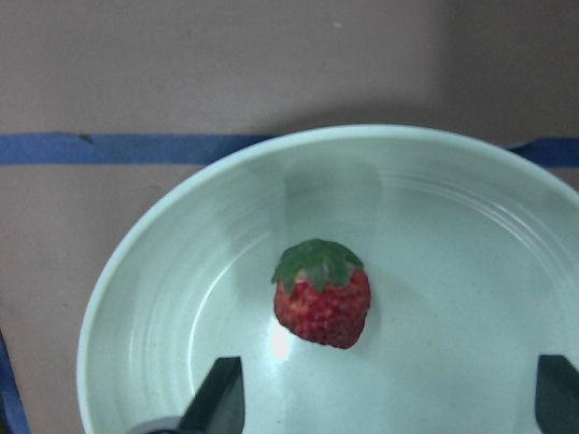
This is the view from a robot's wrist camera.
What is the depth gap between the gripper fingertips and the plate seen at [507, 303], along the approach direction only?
2.0cm

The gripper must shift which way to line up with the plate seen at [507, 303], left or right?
Right

